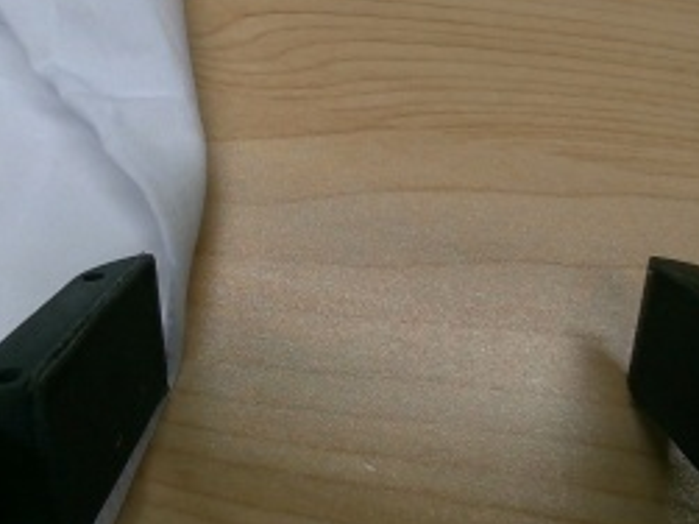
Question: Can you estimate how far the spot at 566,302 is from the spot at 583,163? Answer in m.
Answer: 0.032

Question: Report the depth value at the spot at 87,40. Answer in m.
Answer: 0.121

Question: distance from camera to the spot at 444,349? Answer in m.
Answer: 0.105

Question: In the actual world, the spot at 199,9 is how far from the spot at 338,338? Answer in m.
Answer: 0.092

Question: From where this photo was taken, how far away is the spot at 199,9? Answer in m.
Answer: 0.146

